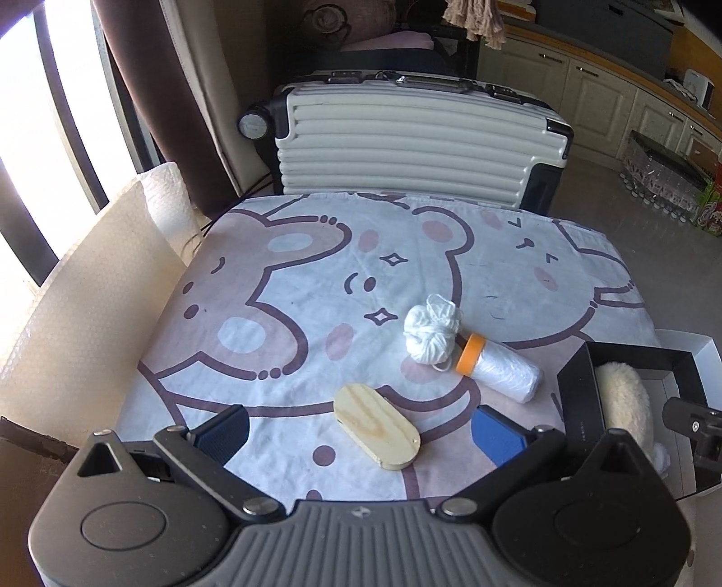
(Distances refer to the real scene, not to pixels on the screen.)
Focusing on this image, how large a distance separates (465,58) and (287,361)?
4.056 ft

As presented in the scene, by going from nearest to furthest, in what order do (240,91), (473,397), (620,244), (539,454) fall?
(539,454) → (473,397) → (240,91) → (620,244)

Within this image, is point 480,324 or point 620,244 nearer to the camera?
point 480,324

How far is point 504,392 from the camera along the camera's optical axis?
31.0 centimetres

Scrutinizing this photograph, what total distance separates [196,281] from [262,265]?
101 mm

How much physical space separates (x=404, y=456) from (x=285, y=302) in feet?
0.761

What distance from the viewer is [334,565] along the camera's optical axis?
46 millimetres

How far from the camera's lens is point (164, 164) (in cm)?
37.8

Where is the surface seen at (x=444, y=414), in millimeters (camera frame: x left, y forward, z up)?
(-83, 316, -83)

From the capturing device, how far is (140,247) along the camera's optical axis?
0.386 meters

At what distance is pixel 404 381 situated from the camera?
0.340 metres

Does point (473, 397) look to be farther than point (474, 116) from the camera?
No

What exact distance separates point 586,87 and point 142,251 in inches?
59.83

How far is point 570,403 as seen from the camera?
11.64 inches

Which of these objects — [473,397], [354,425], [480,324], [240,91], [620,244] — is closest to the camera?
[354,425]

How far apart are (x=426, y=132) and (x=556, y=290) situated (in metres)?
0.297

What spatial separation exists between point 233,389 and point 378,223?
12.27 inches

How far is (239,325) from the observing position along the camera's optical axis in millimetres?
388

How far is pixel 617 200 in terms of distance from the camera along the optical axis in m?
0.925

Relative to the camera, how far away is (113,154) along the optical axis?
0.392m

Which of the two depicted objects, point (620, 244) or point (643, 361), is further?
point (620, 244)

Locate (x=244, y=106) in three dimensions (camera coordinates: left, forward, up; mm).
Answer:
(186, 434, 361)

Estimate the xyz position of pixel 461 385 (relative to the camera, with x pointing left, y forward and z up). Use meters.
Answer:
(-0.105, 0.334, -0.057)
